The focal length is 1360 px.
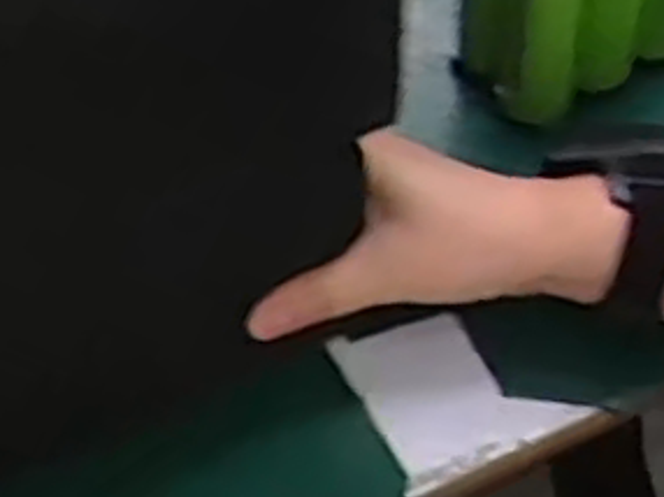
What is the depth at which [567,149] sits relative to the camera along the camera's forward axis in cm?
58.1

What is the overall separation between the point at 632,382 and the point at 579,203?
79mm

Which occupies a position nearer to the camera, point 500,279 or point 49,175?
point 49,175

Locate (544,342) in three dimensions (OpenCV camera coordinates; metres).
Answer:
(0.085, 0.037, 0.552)

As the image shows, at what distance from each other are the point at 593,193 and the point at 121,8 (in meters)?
0.22

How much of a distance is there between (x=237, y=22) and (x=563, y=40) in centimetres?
26.3

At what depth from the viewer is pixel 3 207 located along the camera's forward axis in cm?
41.3

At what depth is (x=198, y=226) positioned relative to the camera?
454 millimetres

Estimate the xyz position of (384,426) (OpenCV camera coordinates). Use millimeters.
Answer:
(21, 71, 555)

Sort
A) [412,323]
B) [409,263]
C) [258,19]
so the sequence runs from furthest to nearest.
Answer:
[412,323] → [409,263] → [258,19]

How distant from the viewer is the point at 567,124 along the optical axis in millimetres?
619

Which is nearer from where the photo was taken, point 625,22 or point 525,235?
point 525,235

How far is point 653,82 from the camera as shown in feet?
2.09

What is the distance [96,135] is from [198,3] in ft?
0.19

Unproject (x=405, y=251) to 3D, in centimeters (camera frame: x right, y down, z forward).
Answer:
(2.7, 0.1, 51.3)

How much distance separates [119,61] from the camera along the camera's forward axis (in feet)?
1.35

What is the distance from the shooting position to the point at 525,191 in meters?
0.53

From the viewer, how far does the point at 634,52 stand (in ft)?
2.10

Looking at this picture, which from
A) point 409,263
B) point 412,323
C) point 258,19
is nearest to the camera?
point 258,19

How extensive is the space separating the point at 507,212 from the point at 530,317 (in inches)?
1.90

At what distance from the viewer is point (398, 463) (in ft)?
1.79

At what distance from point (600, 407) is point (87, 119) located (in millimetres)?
251

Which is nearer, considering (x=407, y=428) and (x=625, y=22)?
(x=407, y=428)
